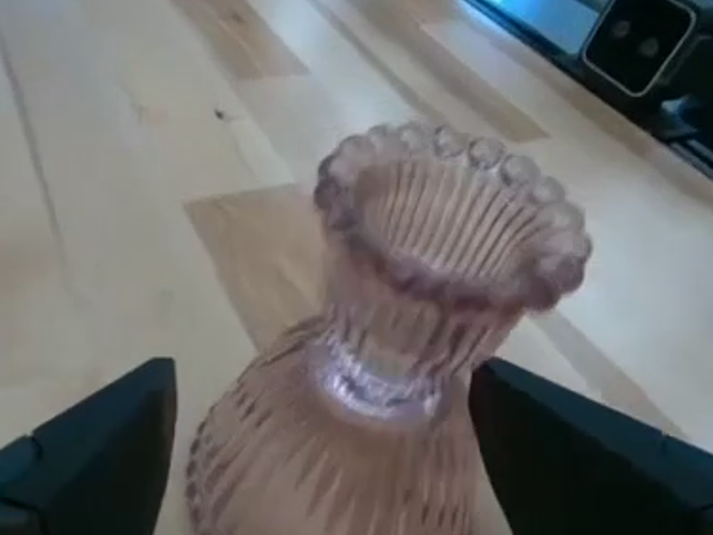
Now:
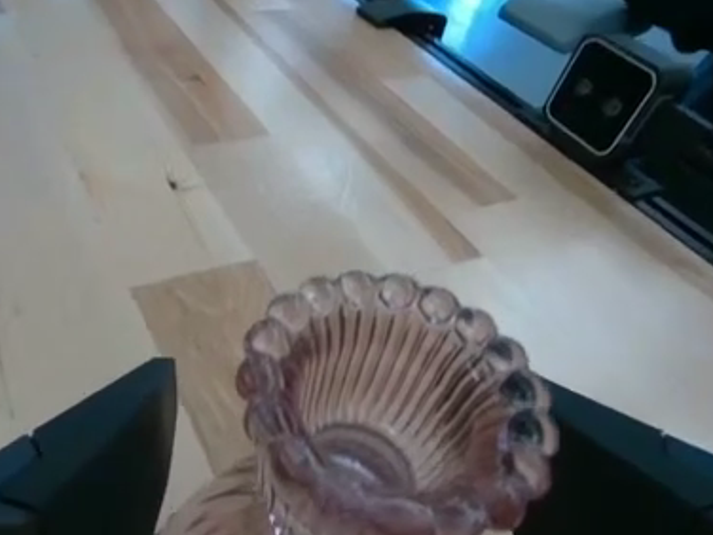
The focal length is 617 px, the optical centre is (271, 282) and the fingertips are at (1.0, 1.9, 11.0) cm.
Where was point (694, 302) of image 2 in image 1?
out of view
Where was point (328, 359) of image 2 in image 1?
[386, 201]
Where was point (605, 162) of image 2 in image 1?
[640, 104]
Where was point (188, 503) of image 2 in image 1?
[235, 385]
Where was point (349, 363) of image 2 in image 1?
[404, 206]
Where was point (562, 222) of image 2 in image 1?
[595, 162]
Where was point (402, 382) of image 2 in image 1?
[453, 222]
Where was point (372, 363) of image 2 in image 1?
[425, 206]
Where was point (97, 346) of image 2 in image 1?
[152, 250]
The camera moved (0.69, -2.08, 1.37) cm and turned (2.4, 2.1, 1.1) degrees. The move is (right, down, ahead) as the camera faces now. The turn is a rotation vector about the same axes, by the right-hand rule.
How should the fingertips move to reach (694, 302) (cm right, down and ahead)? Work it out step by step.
Same point in image 1: out of view, so can't triangulate
Depth by eye ≈ 24.6 cm
Right of the camera ≈ 17.1 cm
Down from the camera ≈ 0.8 cm
Offset = (right, down, depth) − fingertips = (17.1, 0.8, 24.6) − (1.0, 1.9, 11.0) = (16.1, -1.1, 13.6) cm
Between the fingers? no
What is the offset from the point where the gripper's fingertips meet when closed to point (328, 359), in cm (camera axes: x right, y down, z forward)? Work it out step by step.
Same point in image 1: (386, 201)
Lens distortion: small
Corrected for the turn = (386, 201) rotated by (-2.4, -2.1, -1.1) degrees = (361, 226)
Disparity in y = 226 − 359 = -133 px
Pixels from centre = 226 − 282 = -56 px
Depth = (focal length × move down − pixels from centre × move ahead) / disparity = (617 × (-2.08) − (-56) × 1.37) / (-133) = (-1283.36 − (-76.72)) / (-133) = -1206.64 / (-133) = 9.1 cm
Right of the camera = (x − centre x) × depth / focal length = (328 − 271) × 9.1 / 617 = 0.8 cm
Down from the camera = (y − centre y) × depth / focal length = (359 − 282) × 9.1 / 617 = 1.1 cm
Offset = (right, down, depth) − fingertips = (0.8, 1.1, 9.1) − (1.0, 1.9, 11.0) = (-0.2, -0.8, -1.9) cm
Between the fingers? maybe
